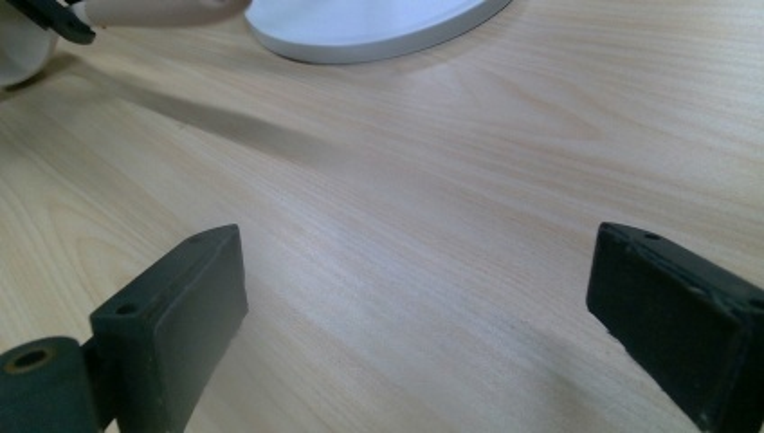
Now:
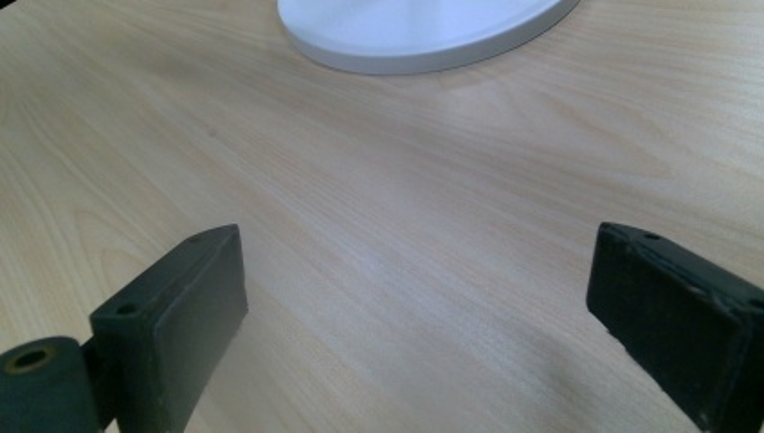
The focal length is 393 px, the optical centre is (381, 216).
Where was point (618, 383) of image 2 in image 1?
[553, 318]
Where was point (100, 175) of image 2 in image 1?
[72, 171]
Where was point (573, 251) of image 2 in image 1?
[515, 209]
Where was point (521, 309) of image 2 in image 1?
[469, 262]
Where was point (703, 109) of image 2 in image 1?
[629, 78]
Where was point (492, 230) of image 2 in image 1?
[443, 195]
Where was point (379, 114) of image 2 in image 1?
[339, 99]
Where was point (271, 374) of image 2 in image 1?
[241, 337]
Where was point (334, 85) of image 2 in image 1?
[297, 75]
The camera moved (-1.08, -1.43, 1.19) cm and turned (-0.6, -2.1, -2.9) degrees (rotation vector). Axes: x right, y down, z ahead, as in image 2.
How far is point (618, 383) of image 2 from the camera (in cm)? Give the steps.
Same point in image 1: (553, 318)
Lens distortion: small
With the camera's turn undone = (553, 318) rotated by (0.6, 2.1, 2.9) degrees = (565, 324)
Disparity in y = 324 − 383 = -59 px
Pixels from centre = 324 − 216 = 108 px
Depth = (focal length × move down − pixels from centre × move ahead) ÷ disparity = (393 × (-1.43) − 108 × 1.19) ÷ (-59) = (-561.99 − 128.52) ÷ (-59) = -690.51 ÷ (-59) = 11.7 cm
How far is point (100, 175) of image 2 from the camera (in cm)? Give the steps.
Same point in image 1: (72, 171)
Lens distortion: small
With the camera's turn undone = (72, 171) rotated by (0.6, 2.1, 2.9) degrees = (97, 153)
Disparity in y = 153 − 175 = -22 px
Pixels from centre = 153 − 216 = -63 px
Depth = (focal length × move down − pixels from centre × move ahead) ÷ disparity = (393 × (-1.43) − (-63) × 1.19) ÷ (-22) = (-561.99 − (-74.97)) ÷ (-22) = -487.02 ÷ (-22) = 22.1 cm
